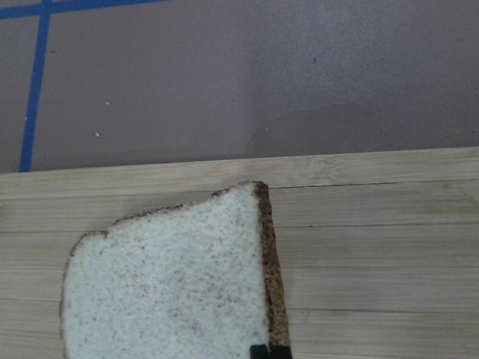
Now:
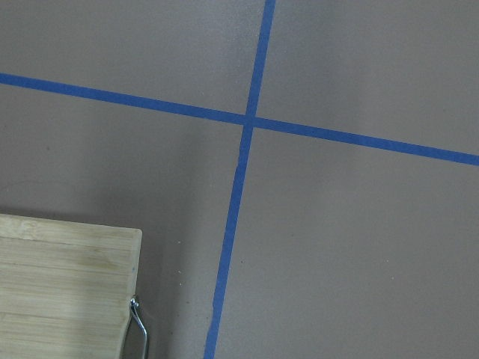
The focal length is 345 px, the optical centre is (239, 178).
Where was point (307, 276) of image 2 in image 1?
out of view
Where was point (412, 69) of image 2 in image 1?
out of view
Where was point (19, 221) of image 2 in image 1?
[307, 159]
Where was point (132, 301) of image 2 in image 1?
out of view
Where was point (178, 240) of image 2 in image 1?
out of view
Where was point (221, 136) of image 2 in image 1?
out of view
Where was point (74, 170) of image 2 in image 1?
[360, 81]
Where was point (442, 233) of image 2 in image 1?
out of view
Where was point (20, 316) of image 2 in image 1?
[335, 313]
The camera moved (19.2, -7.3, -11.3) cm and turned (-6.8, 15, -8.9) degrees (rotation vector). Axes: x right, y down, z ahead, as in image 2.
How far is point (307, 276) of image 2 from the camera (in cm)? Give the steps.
Match in image 1: out of view, so can't triangulate
Estimated depth ≈ 34.7 cm
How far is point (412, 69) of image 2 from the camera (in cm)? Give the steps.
Match in image 1: out of view, so can't triangulate
Estimated depth ≈ 35.8 cm
